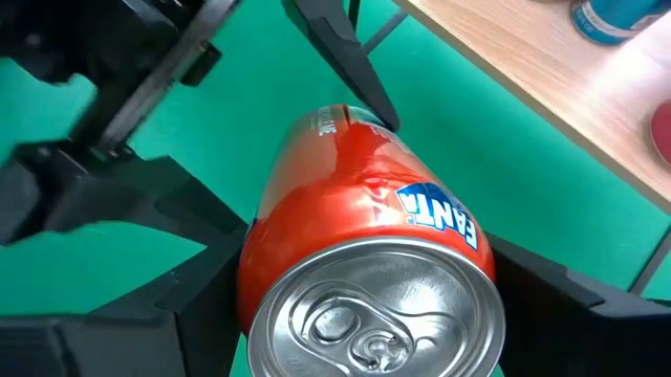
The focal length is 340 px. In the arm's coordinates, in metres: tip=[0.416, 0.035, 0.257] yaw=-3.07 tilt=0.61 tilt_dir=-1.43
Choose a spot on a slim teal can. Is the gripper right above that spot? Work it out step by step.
Slim teal can: pixel (609, 20)
Spot straight below the gripper: (366, 243)
Error right in the picture ≈ 0.180 m
Error up in the picture ≈ 0.163 m
Picture right, in the arm's axes = (cos(yaw), sin(yaw)) = (cos(-3.07), sin(-3.07)) = (-0.997, -0.072)
Picture up, in the arm's axes = (-sin(yaw), cos(yaw)) = (0.072, -0.997)
Move = error right × picture right + error up × picture up = 0.180 × (-0.997, -0.072) + 0.163 × (0.072, -0.997) = (-0.168, -0.175) m
Target = tip + move = (0.416, 0.035) + (-0.168, -0.175) = (0.248, -0.140) m
Length of the move = √((-0.168)² + (-0.175)²) = 0.243 m
Lined up (within 0.02 m)? 0.243 ≥ 0.02, so no
